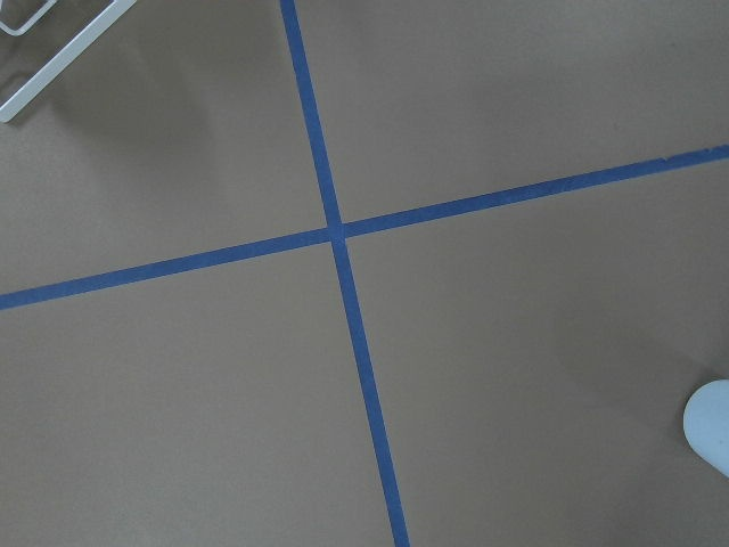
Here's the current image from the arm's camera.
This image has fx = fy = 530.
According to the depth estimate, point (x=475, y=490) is 364 millimeters from the camera.
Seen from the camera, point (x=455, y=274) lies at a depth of 364 millimeters.
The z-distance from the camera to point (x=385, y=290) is 363 millimeters.
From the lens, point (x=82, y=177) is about 360 millimeters away.
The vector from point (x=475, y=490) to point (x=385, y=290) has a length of 151 millimeters.
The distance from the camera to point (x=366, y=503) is 363 millimeters.
